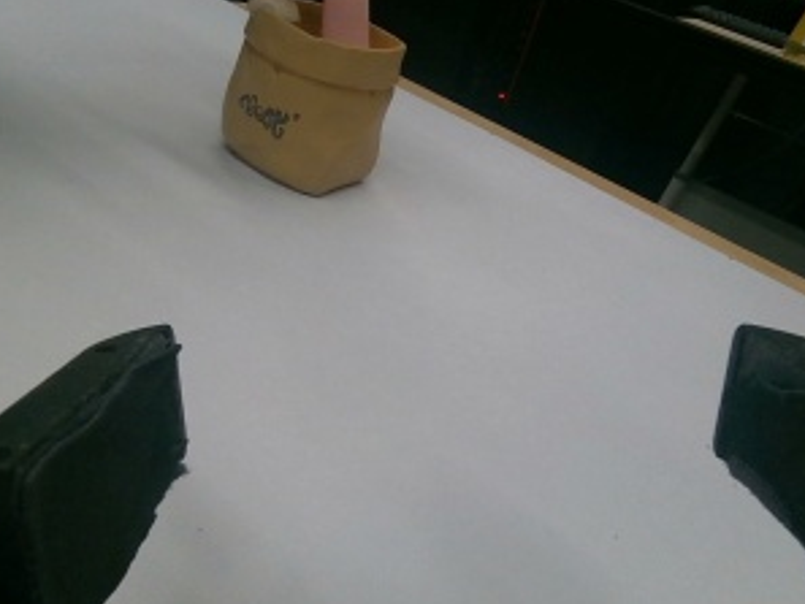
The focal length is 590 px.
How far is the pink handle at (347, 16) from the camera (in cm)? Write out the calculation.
Actual span ≈ 2.1 cm
Opposite edges: (323, 16), (367, 16)
Span in pixels = 367 − 323 = 44 px
Depth = focal length × actual span ÷ span in pixels = 590 × 2.1 ÷ 44 = 28.2 cm
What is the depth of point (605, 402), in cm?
23.3
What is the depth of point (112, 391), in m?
0.070
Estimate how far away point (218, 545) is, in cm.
14.6
